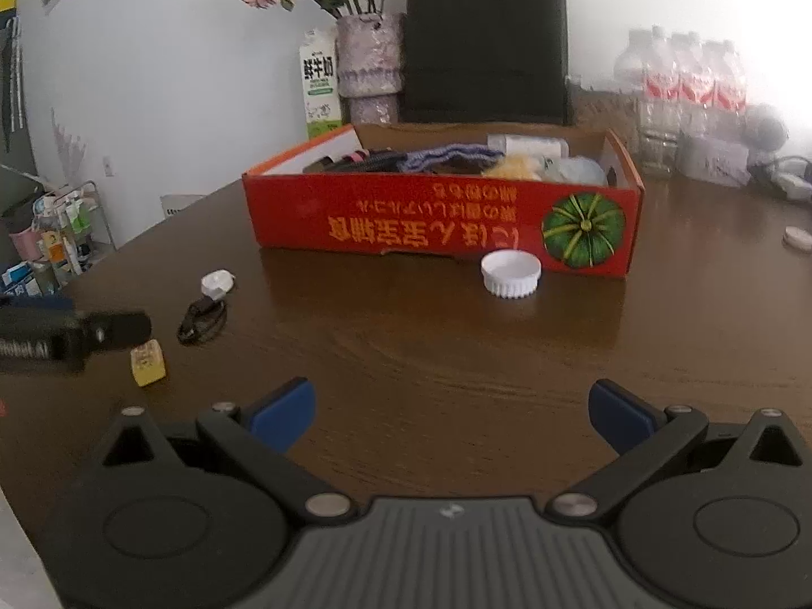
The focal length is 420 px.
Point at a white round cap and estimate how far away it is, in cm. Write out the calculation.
Pixel: (510, 273)
Edges: (483, 273), (540, 273)
Size in pixels = 540 - 483 = 57 px
True size ≈ 3.9 cm
Depth = focal length · true size / size in pixels = 420 · 3.9 / 57 = 28.7 cm
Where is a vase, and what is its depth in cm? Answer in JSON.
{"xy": [368, 46], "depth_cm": 60.3}
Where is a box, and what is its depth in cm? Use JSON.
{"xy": [582, 229], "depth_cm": 28.2}
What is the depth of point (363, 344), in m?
0.244
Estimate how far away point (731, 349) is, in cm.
22.2
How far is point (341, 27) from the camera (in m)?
0.600
